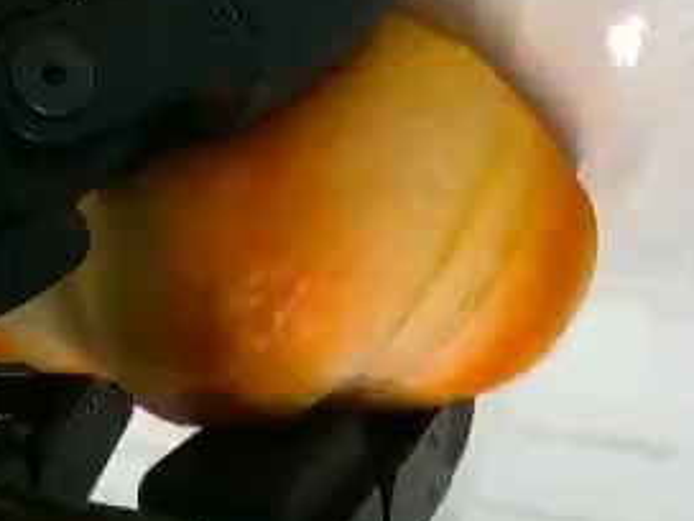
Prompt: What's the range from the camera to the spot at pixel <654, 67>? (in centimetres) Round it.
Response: about 13cm

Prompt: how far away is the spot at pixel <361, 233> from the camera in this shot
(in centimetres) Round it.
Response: about 10cm

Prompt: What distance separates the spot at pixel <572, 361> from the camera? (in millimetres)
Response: about 222mm

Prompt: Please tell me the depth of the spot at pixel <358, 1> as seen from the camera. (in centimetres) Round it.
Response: about 10cm

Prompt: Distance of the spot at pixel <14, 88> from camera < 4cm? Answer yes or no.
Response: no

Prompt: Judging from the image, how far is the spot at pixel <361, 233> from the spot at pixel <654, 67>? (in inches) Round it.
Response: about 2in

